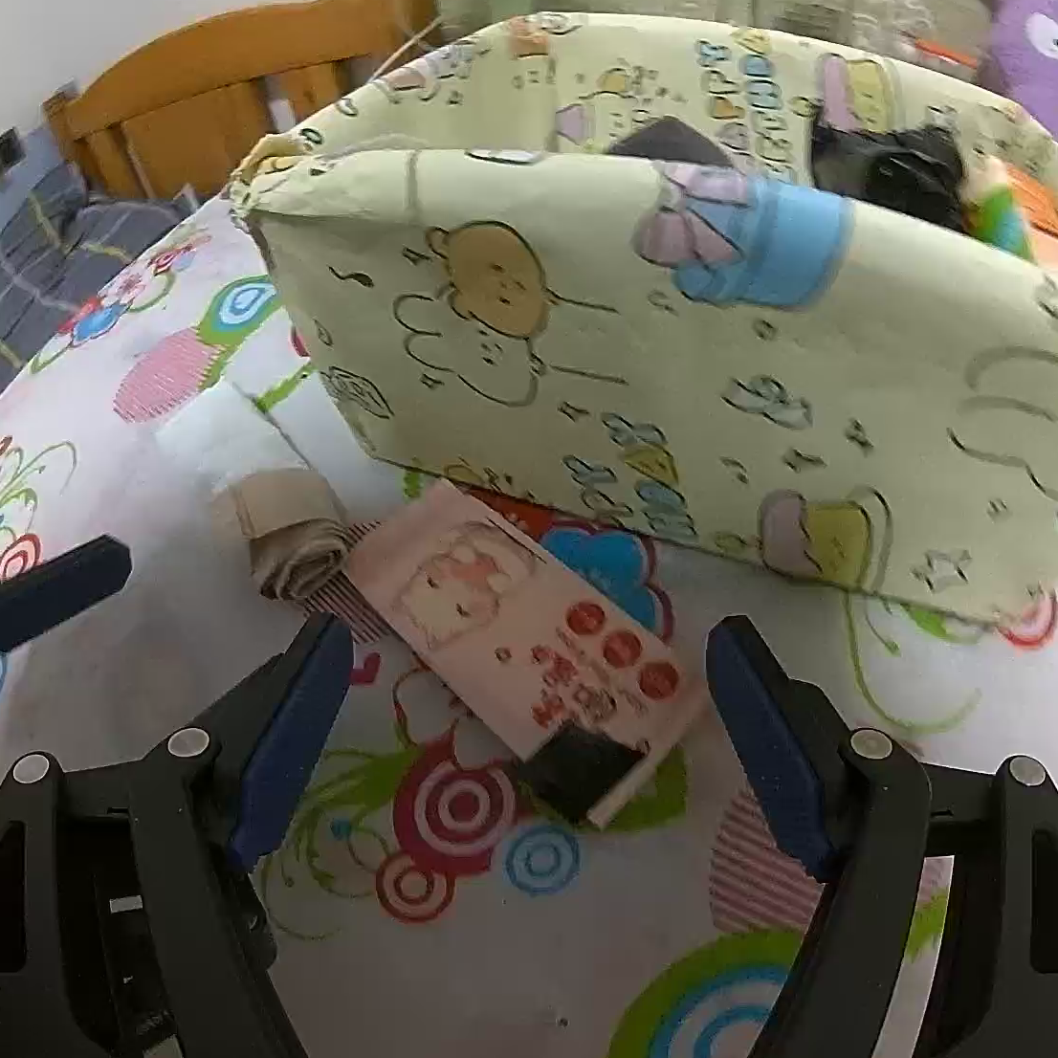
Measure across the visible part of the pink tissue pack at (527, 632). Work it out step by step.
Real size ≈ 3.9 cm
Edges: (466, 703), (578, 575)
Size in pixels = √((578 - 466)² + (703 - 575)²) = 170 px
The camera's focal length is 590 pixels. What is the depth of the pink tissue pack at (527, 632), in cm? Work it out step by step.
Depth = focal length × real size / size in pixels = 590 × 3.9 / 170 = 13.5 cm
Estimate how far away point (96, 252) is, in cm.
68.1
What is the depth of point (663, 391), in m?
0.100
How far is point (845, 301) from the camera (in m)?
0.072
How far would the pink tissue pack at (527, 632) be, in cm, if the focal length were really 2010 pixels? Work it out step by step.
Depth = focal length × real size / size in pixels = 2010 × 3.9 / 170 = 46.1 cm
